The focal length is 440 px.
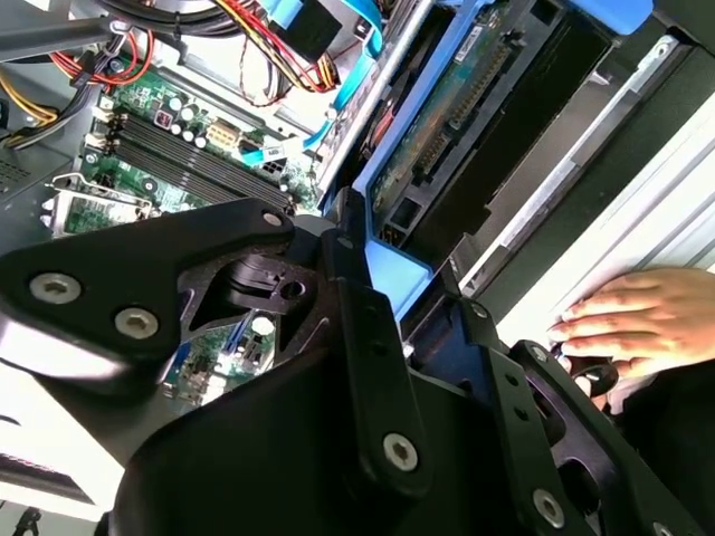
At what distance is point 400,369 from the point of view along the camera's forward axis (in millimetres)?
80

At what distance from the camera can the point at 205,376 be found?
1.433ft

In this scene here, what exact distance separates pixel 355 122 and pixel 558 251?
0.104 meters

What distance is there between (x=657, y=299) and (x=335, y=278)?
391mm

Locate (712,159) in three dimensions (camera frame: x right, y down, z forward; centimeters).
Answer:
(28.7, -8.6, 35.2)

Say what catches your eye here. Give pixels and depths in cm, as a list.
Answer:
- disk [469, 94]: 12.9 cm

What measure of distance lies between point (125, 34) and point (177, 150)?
80 millimetres

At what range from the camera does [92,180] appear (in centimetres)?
32.6

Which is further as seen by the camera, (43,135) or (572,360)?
(572,360)

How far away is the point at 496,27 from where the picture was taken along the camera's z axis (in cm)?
12.4

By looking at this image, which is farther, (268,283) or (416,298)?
(416,298)

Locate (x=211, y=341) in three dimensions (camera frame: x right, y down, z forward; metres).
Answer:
(-0.138, 0.072, 0.421)

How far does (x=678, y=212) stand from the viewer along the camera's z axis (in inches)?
14.83

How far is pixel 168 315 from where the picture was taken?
7.0cm

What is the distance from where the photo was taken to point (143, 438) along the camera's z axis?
0.066 metres

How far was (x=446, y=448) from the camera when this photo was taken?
0.078m

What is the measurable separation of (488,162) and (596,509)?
0.305 ft

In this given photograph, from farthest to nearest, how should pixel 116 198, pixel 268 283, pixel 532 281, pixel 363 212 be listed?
1. pixel 116 198
2. pixel 532 281
3. pixel 363 212
4. pixel 268 283
